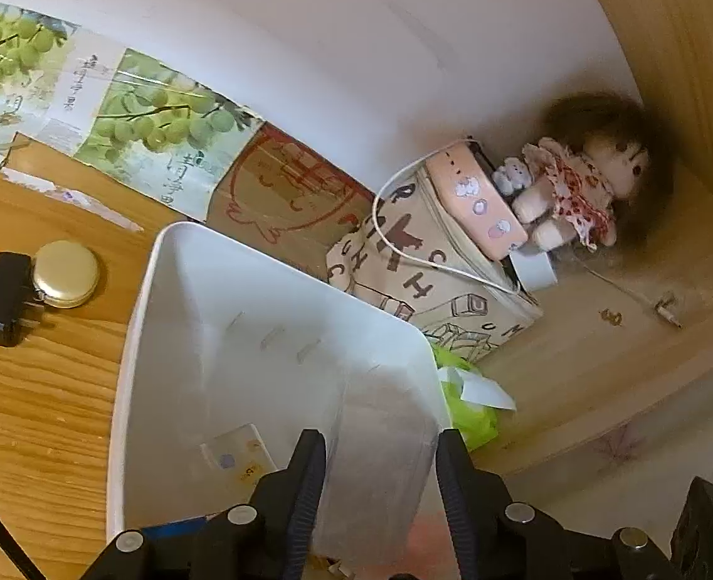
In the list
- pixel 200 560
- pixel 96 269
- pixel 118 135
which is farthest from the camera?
pixel 118 135

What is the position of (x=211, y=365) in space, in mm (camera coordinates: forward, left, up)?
(268, 108, -53)

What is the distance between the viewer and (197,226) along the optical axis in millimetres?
213

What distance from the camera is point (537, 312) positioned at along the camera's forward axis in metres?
0.395

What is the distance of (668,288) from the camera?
31.5cm

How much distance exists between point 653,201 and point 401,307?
11.83 inches

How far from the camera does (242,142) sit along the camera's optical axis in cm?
34.3

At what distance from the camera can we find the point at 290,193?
40.7cm

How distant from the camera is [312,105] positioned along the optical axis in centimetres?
33.3

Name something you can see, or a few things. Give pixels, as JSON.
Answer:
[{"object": "tabletop", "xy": [1, 400]}, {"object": "blurred clear box", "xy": [377, 456]}, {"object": "black plug", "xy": [1, 299]}]

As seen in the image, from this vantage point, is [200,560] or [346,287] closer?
[200,560]

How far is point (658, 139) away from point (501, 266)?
0.810 ft

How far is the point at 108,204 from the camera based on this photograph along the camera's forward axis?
27.7 centimetres

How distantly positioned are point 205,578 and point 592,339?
0.426m

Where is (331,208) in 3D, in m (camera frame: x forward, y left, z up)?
(0.430, 0.029, 0.093)

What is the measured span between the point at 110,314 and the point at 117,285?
0.083ft

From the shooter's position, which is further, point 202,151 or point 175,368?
point 202,151

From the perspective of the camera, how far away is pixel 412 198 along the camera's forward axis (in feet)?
1.203
